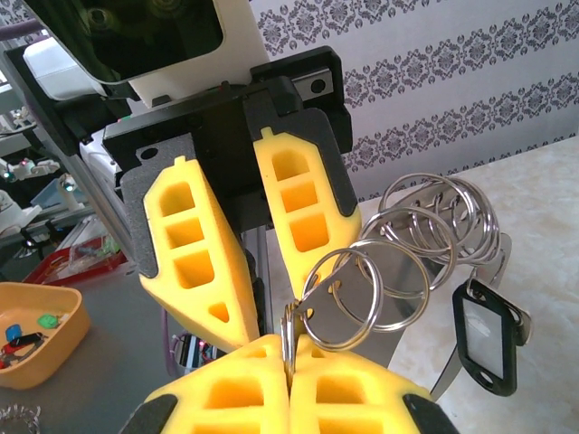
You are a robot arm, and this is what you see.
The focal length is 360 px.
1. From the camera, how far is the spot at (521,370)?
Around 0.362 meters.
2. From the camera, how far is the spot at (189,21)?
Around 0.103 meters.
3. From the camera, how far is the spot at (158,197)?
Around 0.112 meters.
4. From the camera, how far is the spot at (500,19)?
Around 0.636 meters.
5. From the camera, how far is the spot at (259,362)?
Around 0.076 meters.
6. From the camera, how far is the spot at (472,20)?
Around 0.632 meters.
